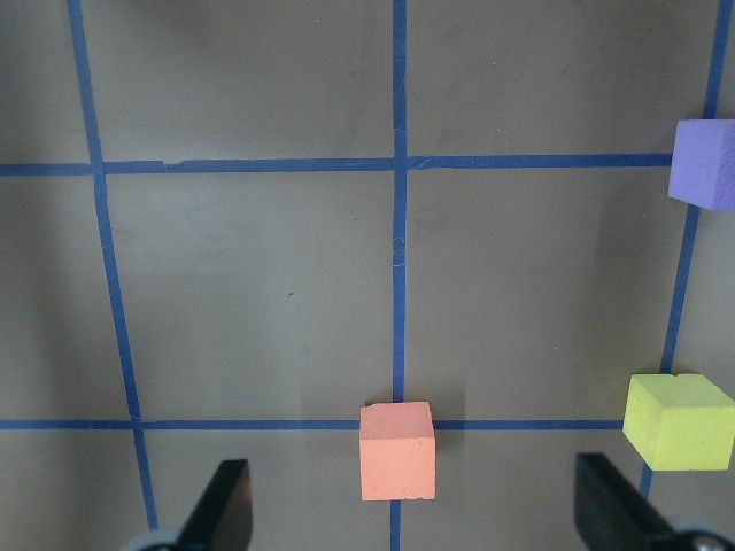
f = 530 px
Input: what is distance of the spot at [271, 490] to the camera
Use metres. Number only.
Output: 0.523
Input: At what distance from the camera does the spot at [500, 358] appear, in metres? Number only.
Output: 0.475
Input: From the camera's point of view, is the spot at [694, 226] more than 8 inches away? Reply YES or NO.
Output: YES
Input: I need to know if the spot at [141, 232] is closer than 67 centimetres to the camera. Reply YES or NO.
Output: YES
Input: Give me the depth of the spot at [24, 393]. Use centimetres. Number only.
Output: 49.8
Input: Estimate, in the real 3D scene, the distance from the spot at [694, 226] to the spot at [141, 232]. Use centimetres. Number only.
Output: 45.7
